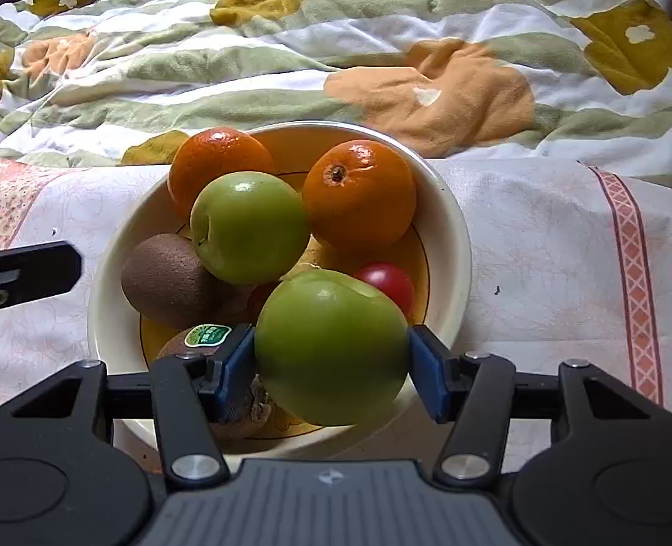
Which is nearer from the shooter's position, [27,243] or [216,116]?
[27,243]

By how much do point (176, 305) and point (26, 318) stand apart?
162 millimetres

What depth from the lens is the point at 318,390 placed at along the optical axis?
0.124 meters

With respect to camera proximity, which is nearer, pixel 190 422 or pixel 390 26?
pixel 190 422

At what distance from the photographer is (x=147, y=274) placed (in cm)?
22.3

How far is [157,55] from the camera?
0.753m

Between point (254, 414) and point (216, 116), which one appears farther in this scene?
point (216, 116)

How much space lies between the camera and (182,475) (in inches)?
2.29

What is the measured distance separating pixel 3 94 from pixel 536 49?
1.167 meters

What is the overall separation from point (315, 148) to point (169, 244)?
104 millimetres

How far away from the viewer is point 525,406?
9.0cm

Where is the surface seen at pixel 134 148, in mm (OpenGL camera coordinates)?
(-326, 195, -670)

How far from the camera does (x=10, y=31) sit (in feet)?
3.205

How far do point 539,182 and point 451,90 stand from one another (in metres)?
0.353

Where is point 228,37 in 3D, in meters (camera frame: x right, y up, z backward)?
(-0.197, 0.425, -0.741)

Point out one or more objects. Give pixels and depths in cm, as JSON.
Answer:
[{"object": "bowl", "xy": [452, 217], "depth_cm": 21.1}]

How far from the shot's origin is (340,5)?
0.662 metres

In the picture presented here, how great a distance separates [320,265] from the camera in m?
0.246
